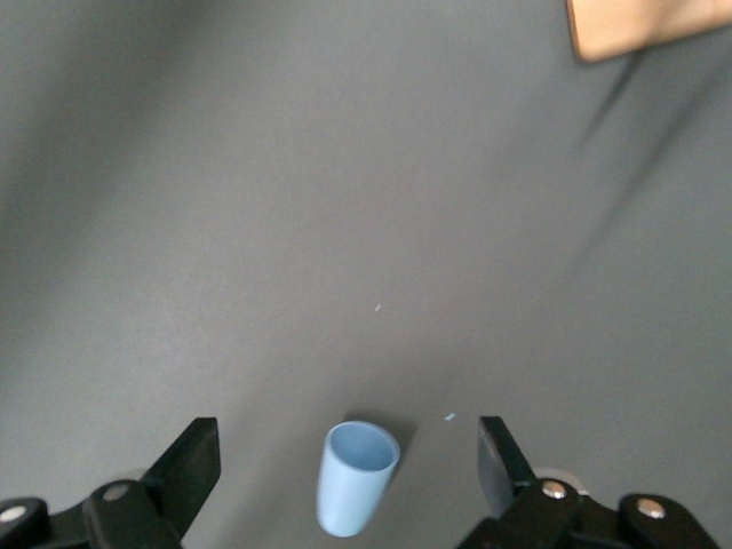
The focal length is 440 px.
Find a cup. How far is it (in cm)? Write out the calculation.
Position in the image: (357, 476)
Edges: (319, 471), (386, 488)
Apparent size = √((386 − 319)² + (488 − 471)²) = 69 px
Actual size ≈ 7.2 cm
Depth = focal length × actual size ÷ apparent size = 440 × 7.2 ÷ 69 = 45.9 cm
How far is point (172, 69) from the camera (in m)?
0.426
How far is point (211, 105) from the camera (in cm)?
43.4
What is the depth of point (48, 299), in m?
0.476
